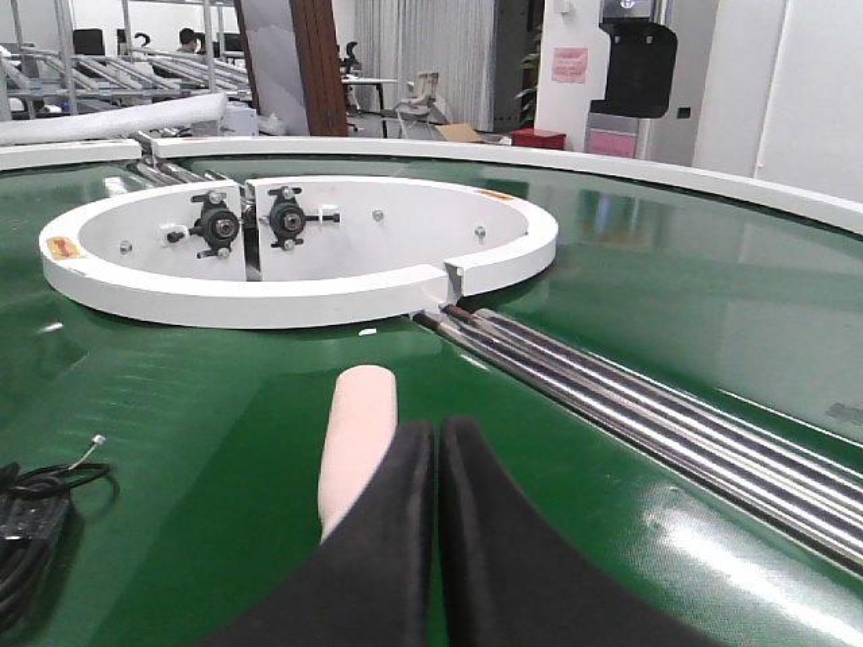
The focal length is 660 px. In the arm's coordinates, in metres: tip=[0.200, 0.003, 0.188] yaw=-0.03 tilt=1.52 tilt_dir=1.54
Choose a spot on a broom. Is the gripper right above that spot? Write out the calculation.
Broom: pixel (358, 432)
Where the gripper would land: (433, 467)
Offset right in the image ≈ -0.033 m
Offset up in the image ≈ 0.202 m
Image right, in the arm's axes = (cos(yaw), sin(yaw)) = (cos(-0.03), sin(-0.03)) = (1.000, -0.030)
Image up, in the arm's axes = (-sin(yaw), cos(yaw)) = (0.030, 1.000)
Move = offset right · image right + offset up · image up = -0.033 · (1.000, -0.030) + 0.202 · (0.030, 1.000) = (-0.027, 0.203) m
Goal = tip + move = (0.200, 0.003) + (-0.027, 0.203) = (0.173, 0.206) m
Distance to move = √((-0.027)² + 0.203²) = 0.205 m
Lined up (within 0.02 m)? 0.205 ≥ 0.02, so no
